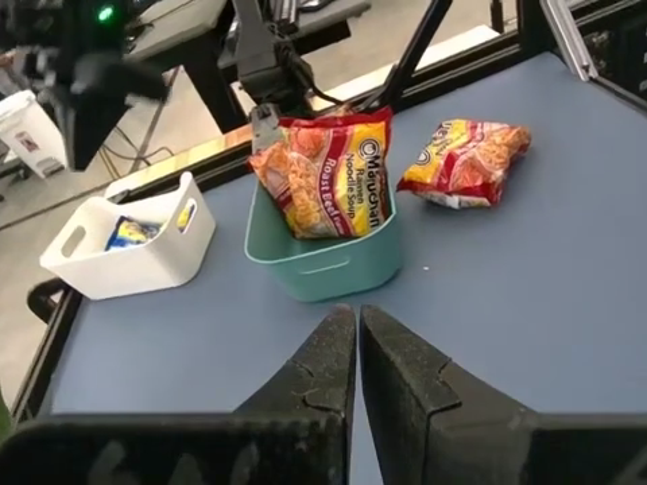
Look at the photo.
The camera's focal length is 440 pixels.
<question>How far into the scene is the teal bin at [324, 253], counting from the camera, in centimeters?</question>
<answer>37.8</answer>
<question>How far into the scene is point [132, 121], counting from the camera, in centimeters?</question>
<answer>373.2</answer>
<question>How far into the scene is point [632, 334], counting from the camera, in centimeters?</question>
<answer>31.3</answer>
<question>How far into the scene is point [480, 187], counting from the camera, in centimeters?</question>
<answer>42.8</answer>
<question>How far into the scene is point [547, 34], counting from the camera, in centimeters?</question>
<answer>60.6</answer>
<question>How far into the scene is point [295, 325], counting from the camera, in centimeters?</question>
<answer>43.0</answer>
